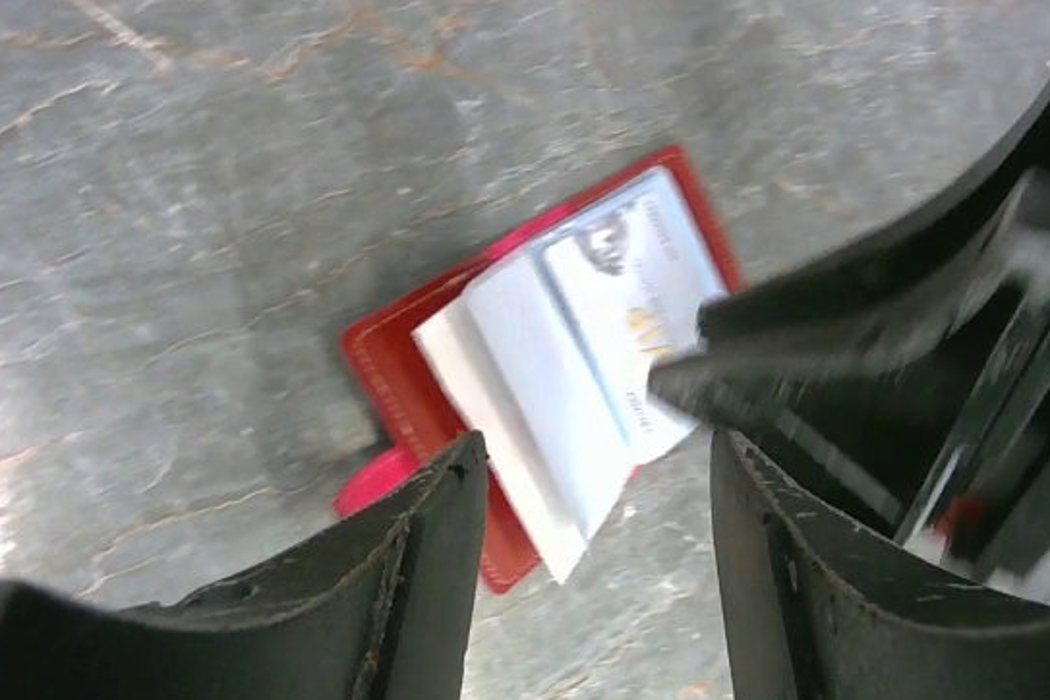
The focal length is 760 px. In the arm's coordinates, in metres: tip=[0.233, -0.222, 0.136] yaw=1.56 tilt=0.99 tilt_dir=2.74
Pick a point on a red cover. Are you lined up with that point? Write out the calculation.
Red cover: pixel (416, 412)
Going straight down, the gripper lands at: (414, 421)
Gap right in the picture ~ 0.001 m
Gap up in the picture ~ 0.003 m
Picture right, in the arm's axes = (cos(yaw), sin(yaw)) = (cos(1.56), sin(1.56)) = (0.011, 1.000)
Picture up, in the arm's axes = (-sin(yaw), cos(yaw)) = (-1.000, 0.011)
Move = gap right * picture right + gap up * picture up = 0.001 * (0.011, 1.000) + 0.003 * (-1.000, 0.011) = (-0.003, 0.001) m
Goal = tip + move = (0.233, -0.222) + (-0.003, 0.001) = (0.230, -0.221) m
Distance to move = sqrt((-0.003)**2 + 0.001**2) = 0.003 m
Lined up (within 0.02 m)? 0.003 < 0.02, so yes
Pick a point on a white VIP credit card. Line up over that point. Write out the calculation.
White VIP credit card: pixel (631, 271)
Going straight down, the gripper lands at: (414, 421)
Gap right in the picture ~ 0.079 m
Gap up in the picture ~ 0.054 m
Picture right, in the arm's axes = (cos(yaw), sin(yaw)) = (cos(1.56), sin(1.56)) = (0.011, 1.000)
Picture up, in the arm's axes = (-sin(yaw), cos(yaw)) = (-1.000, 0.011)
Move = gap right * picture right + gap up * picture up = 0.079 * (0.011, 1.000) + 0.054 * (-1.000, 0.011) = (-0.053, 0.080) m
Goal = tip + move = (0.233, -0.222) + (-0.053, 0.080) = (0.180, -0.142) m
Distance to move = sqrt((-0.053)**2 + 0.080**2) = 0.096 m
Lined up before the move (within 0.02 m)? 0.096 >= 0.02, so no
